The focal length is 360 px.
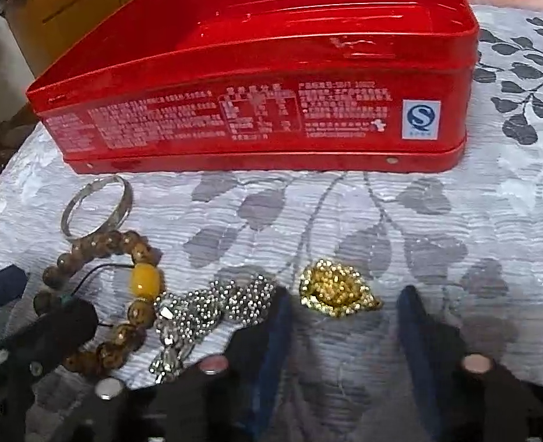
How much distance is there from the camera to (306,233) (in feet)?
0.477

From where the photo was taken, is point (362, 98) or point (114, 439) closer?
point (114, 439)

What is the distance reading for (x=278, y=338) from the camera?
3.98 inches

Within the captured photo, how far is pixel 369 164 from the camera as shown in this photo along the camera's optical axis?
0.498 ft

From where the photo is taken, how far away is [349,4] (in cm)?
28.4

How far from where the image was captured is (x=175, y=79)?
0.138m

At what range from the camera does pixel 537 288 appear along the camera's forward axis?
0.335 ft

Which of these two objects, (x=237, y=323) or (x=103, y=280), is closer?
(x=237, y=323)

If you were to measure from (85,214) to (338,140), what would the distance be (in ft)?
0.487

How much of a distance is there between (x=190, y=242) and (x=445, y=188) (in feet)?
0.376

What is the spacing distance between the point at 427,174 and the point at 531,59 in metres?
0.151

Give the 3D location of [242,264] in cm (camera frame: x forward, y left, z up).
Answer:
(14.4, 1.2, -1.7)

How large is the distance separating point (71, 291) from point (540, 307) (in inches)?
8.08

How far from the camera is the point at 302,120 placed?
0.142m

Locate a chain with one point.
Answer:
(210, 313)

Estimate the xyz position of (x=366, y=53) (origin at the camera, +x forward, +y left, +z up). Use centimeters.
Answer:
(11.0, -3.0, 5.8)

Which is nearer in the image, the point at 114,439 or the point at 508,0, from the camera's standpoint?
the point at 114,439

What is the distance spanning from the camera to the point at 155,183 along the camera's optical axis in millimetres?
189

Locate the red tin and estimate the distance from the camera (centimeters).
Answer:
[251, 109], 14.3 centimeters

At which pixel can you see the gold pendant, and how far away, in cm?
(338, 290), 12.3 cm
